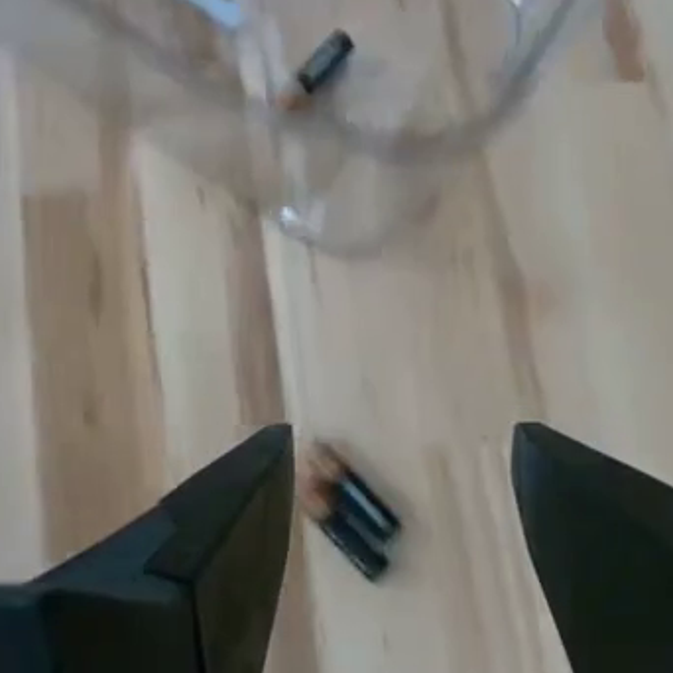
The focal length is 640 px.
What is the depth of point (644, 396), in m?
0.255
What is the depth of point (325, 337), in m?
0.244
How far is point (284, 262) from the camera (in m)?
0.247
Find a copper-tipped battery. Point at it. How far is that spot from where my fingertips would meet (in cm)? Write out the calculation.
Where the fingertips would meet: at (413, 456), depth ≈ 11.0 cm
Copper-tipped battery: at (325, 61), depth ≈ 26.2 cm
Ahead = object depth - fingertip depth = 26.2 - 11.0 = 15.2 cm
Right of the fingertips ≈ -2.2 cm
Down from the fingertips ≈ -13.6 cm
Distance = √(ahead² + right² + down²) = √(15.2² + (-2.2)² + (-13.6)²) = 20.5 cm
